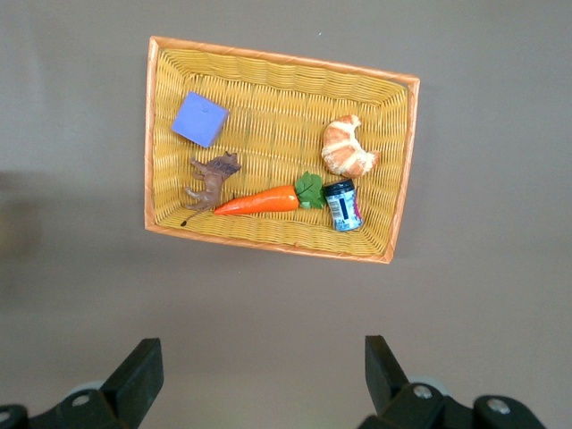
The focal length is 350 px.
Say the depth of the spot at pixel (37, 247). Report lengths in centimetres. 60.4 cm
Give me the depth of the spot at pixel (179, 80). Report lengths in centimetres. 53.5 cm
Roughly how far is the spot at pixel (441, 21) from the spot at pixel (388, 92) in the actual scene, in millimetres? 151 mm
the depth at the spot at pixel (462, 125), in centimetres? 57.2 cm
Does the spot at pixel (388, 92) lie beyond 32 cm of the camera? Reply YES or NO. YES
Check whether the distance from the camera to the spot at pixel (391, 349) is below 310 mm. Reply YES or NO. NO
